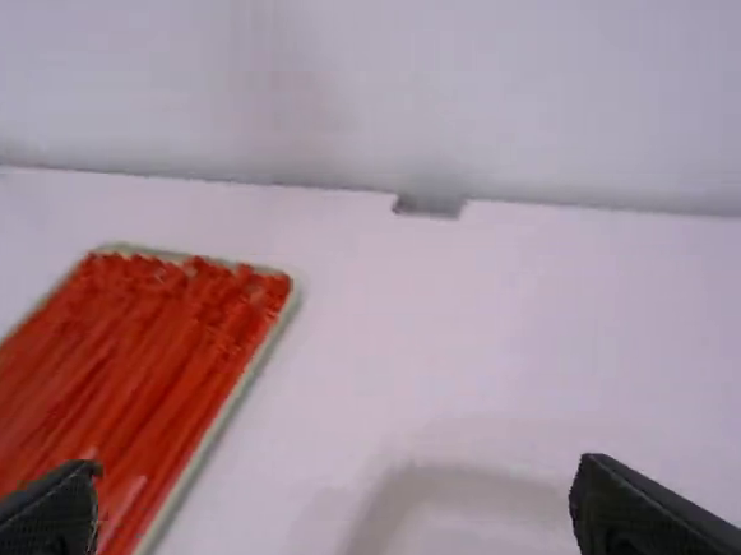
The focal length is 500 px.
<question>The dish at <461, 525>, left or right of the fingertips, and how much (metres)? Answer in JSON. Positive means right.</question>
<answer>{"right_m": 0.070}</answer>
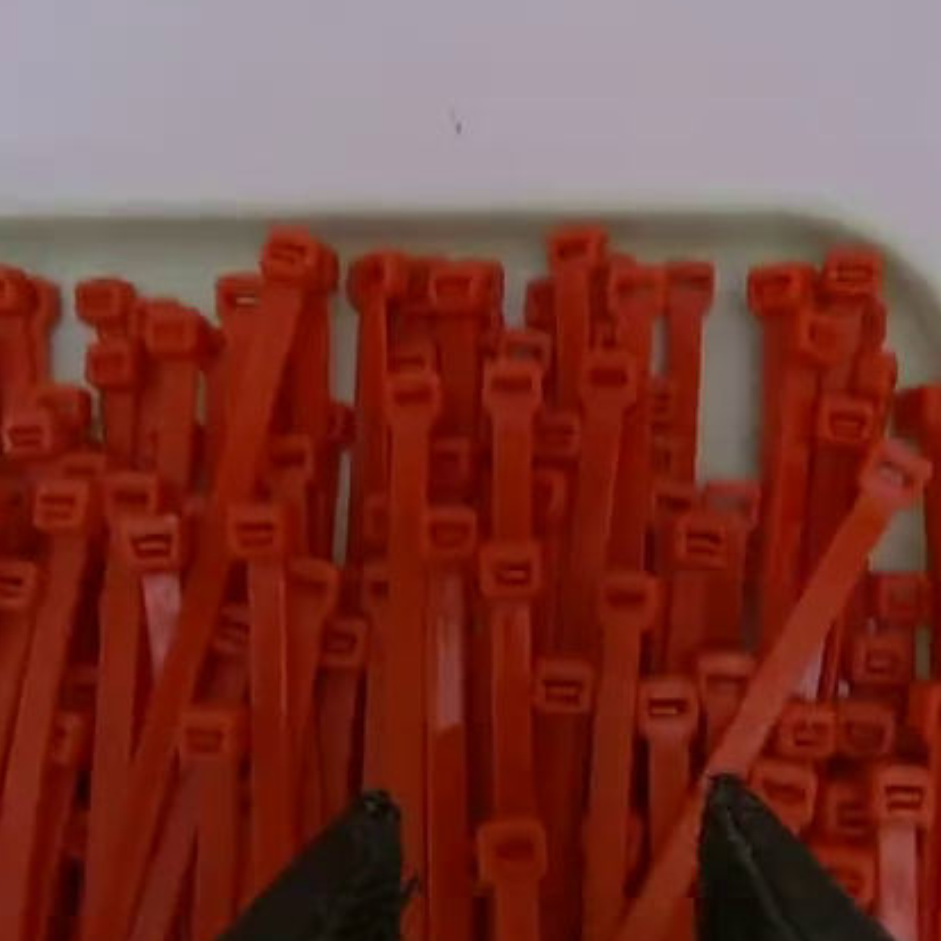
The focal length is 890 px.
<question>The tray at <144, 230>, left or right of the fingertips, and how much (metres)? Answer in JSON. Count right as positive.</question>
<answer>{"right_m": -0.073}</answer>
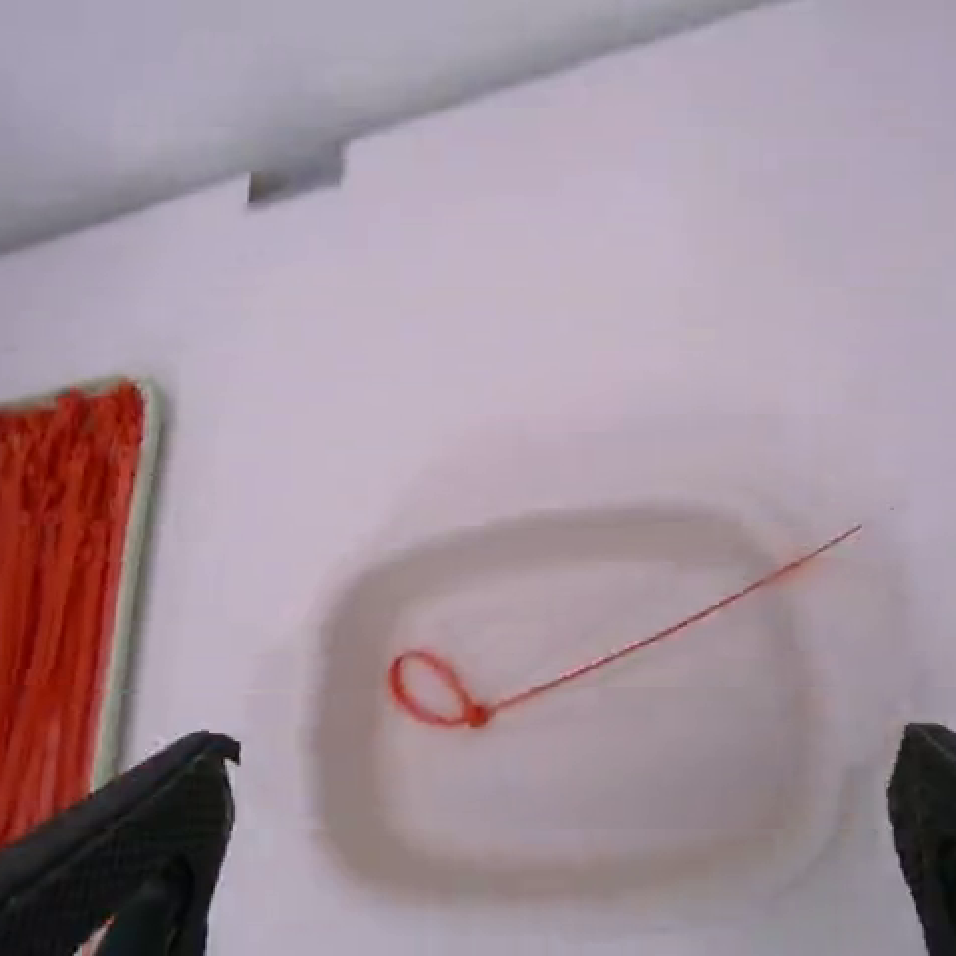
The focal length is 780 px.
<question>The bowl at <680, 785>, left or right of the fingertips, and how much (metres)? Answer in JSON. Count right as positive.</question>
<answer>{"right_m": 0.041}</answer>
